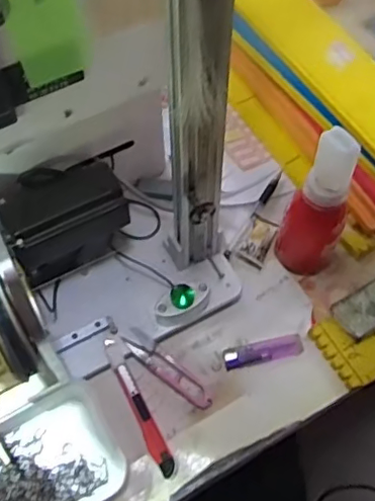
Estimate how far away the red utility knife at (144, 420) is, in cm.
54.5
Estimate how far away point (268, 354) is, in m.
0.566
